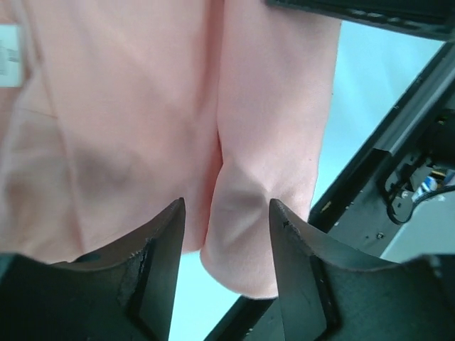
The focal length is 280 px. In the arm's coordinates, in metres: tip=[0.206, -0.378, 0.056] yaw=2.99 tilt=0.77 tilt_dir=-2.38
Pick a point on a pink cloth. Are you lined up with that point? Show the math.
Pink cloth: pixel (151, 102)
Going straight down, the gripper lands at: (214, 197)
Error right in the image ≈ -0.025 m
Error up in the image ≈ 0.053 m
Image right, in the arm's axes = (cos(yaw), sin(yaw)) = (cos(2.99), sin(2.99)) = (-0.989, 0.151)
Image up, in the arm's axes = (-sin(yaw), cos(yaw)) = (-0.151, -0.989)
Move = error right * image right + error up * image up = -0.025 * (-0.989, 0.151) + 0.053 * (-0.151, -0.989) = (0.017, -0.056) m
Goal = tip + move = (0.206, -0.378) + (0.017, -0.056) = (0.223, -0.434) m
Length of the move = sqrt(0.017^2 + (-0.056)^2) = 0.059 m
Lined up (within 0.02 m)? 0.059 >= 0.02, so no
